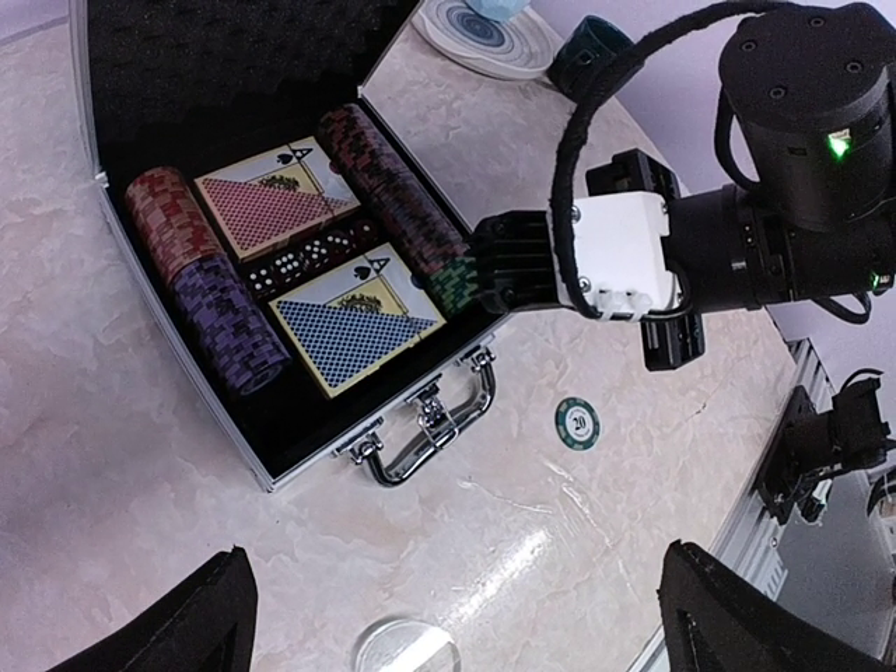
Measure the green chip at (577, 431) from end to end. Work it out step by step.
Physical size ≈ 3.9 cm
Edges: (577, 398), (577, 450)
Size in pixels = 450 - 398 = 52 px
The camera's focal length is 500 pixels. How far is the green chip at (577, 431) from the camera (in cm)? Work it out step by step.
Distance from the camera = focal length · physical size / size in pixels = 500 · 3.9 / 52 = 37.5 cm
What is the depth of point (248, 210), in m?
0.28
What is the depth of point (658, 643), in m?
0.31
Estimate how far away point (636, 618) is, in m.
0.31
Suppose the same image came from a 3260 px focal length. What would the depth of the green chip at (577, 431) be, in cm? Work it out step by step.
Distance from the camera = focal length · physical size / size in pixels = 3260 · 3.9 / 52 = 244.5 cm
